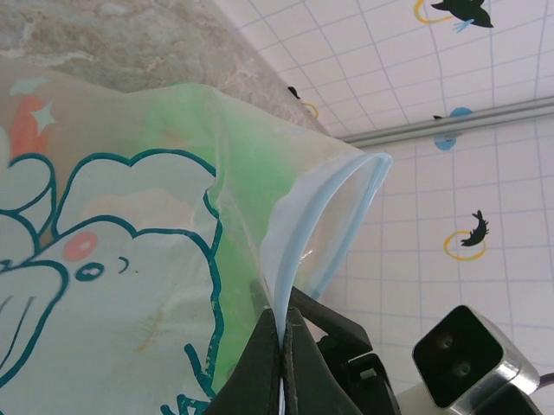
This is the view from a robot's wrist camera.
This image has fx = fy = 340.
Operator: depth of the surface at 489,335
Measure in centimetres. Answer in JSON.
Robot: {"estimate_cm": 15.2}
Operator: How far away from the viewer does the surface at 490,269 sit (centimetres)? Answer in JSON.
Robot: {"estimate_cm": 69.5}
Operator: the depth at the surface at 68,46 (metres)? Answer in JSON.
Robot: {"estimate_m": 0.339}
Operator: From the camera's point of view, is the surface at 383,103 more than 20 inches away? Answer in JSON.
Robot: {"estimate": true}
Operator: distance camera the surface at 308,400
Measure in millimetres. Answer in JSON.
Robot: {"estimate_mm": 54}
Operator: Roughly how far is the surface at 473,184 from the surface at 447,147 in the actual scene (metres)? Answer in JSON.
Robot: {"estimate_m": 0.112}
